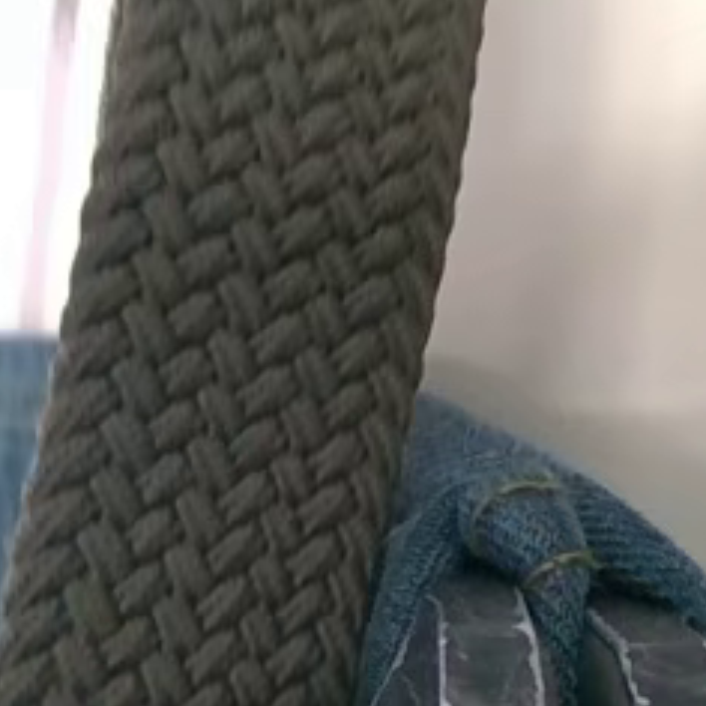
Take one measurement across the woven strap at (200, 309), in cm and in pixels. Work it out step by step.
True size ~ 2.9 cm
Opposite edges: (73, 287), (423, 349)
Size in the image = sqrt((423 - 73)**2 + (349 - 287)**2) = 355 px
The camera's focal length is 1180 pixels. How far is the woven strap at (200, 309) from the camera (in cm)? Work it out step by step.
Depth = focal length * true size / size in the image = 1180 * 2.9 / 355 = 9.6 cm
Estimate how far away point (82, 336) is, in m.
0.094
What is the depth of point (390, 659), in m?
0.090
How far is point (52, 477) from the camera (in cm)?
9.3
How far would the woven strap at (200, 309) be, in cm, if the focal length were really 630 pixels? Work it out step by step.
Depth = focal length * true size / size in the image = 630 * 2.9 / 355 = 5.1 cm
